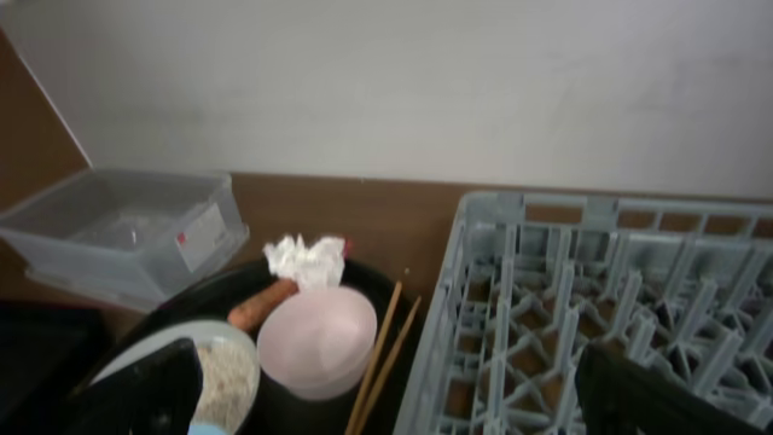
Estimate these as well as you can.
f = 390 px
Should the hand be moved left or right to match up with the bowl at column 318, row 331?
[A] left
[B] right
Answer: [A] left
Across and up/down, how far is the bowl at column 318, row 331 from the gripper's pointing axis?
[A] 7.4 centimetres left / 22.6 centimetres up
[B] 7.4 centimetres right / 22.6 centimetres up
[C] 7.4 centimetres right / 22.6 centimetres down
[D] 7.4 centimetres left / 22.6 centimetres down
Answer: [D] 7.4 centimetres left / 22.6 centimetres down
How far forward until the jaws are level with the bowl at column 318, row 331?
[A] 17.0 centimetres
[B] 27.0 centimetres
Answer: [B] 27.0 centimetres
